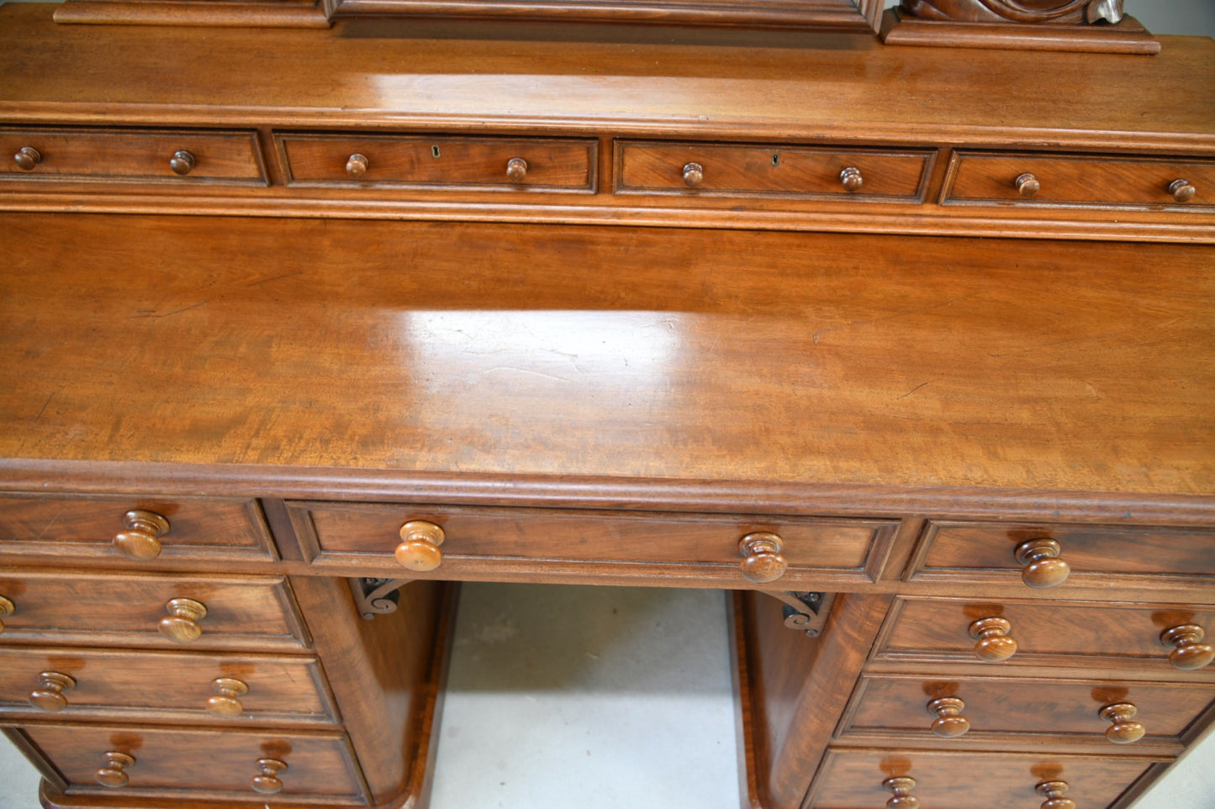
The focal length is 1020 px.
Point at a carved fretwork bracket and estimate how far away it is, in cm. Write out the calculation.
Pixel: (805, 610)
Endpoints: (761, 591), (826, 618)
Apparent size = sqrt((826 - 761)^2 + (618 - 591)^2) = 70 px
Actual size: about 7.0 cm
Distance from the camera = focal length * actual size / apparent size = 1020 * 7.0 / 70 = 102.0 cm
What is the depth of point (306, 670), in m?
1.027
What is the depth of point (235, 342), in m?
0.908
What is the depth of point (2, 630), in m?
0.987
